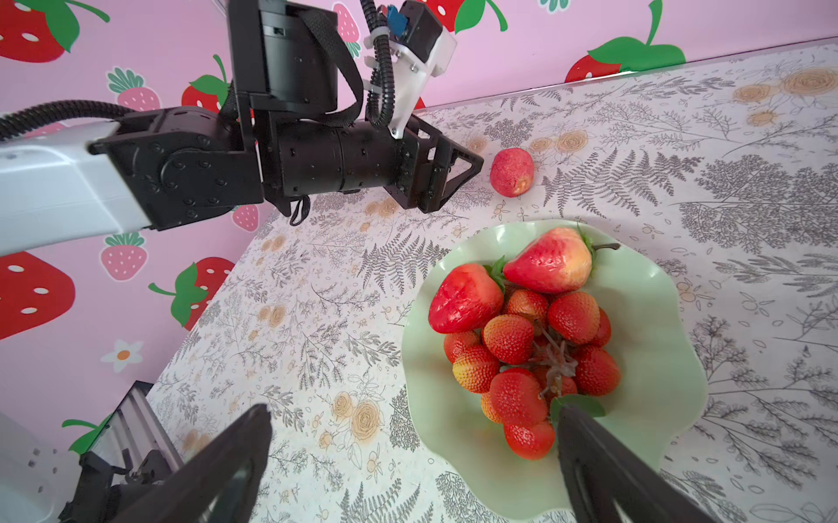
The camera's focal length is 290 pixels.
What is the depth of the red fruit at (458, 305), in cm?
27.5
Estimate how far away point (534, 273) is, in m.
0.250
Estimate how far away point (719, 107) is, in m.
0.332
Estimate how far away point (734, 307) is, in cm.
24.1
